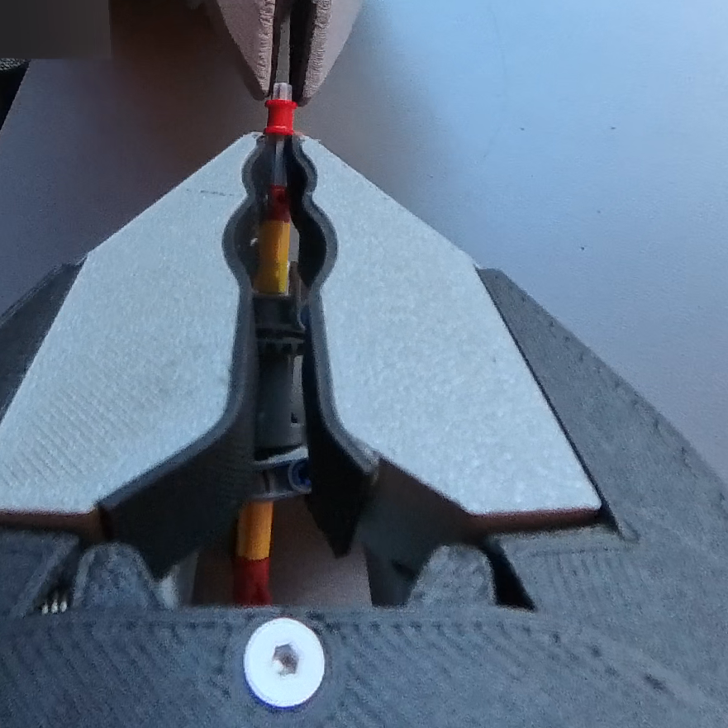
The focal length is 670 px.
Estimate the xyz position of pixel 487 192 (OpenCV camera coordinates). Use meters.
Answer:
(0.036, -0.053, 0.201)

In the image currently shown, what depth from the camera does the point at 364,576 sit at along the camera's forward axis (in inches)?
6.66

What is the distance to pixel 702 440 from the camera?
17.5cm

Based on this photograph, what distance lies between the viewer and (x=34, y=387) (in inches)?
2.96

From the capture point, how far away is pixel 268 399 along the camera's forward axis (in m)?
0.144

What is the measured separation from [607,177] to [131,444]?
0.569 feet

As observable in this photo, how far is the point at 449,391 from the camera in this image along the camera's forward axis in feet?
0.268

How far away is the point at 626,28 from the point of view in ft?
0.722

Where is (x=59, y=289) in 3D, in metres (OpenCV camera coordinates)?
(-0.042, -0.010, 0.087)

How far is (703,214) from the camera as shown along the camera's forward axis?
0.639ft

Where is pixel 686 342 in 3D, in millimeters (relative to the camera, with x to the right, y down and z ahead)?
(80, -8, 183)

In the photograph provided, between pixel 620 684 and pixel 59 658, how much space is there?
4.1cm

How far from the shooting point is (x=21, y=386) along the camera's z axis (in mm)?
75

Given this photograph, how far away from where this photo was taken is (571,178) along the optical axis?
20.1cm
